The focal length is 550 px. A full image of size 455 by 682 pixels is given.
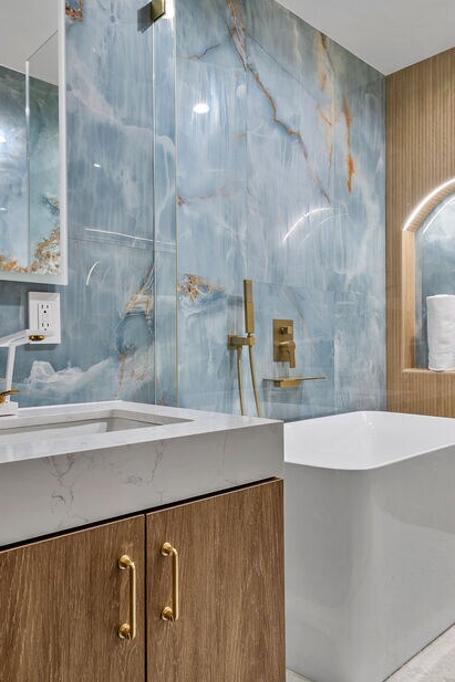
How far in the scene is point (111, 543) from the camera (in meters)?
0.90

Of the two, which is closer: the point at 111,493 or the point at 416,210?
the point at 111,493

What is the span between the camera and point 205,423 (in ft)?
3.70

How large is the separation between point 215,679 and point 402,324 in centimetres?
107

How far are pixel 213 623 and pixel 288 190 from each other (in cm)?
156

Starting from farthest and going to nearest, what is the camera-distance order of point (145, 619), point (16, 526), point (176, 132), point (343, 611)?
point (176, 132), point (343, 611), point (145, 619), point (16, 526)

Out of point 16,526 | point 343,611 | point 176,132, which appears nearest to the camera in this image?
point 16,526

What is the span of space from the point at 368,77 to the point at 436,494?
132 centimetres

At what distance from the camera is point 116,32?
1710mm

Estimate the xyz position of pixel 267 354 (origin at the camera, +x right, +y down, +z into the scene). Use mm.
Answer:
(147, 50, 2045)

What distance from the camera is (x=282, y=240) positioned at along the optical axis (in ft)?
6.89

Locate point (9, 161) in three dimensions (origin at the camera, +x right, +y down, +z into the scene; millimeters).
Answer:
(-566, -465, 1444)

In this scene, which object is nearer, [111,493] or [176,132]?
[111,493]

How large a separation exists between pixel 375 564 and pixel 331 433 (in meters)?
0.64

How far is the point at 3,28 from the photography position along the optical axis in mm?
1450

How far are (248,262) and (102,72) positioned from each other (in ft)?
2.55

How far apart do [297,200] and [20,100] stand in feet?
3.39

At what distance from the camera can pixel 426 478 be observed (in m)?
1.68

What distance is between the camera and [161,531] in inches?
38.1

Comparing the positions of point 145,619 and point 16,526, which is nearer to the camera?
point 16,526

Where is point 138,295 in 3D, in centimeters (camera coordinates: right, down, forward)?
(-28, -14, 174)

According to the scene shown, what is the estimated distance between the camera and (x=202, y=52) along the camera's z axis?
1.93 metres

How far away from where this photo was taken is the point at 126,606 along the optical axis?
3.00 ft
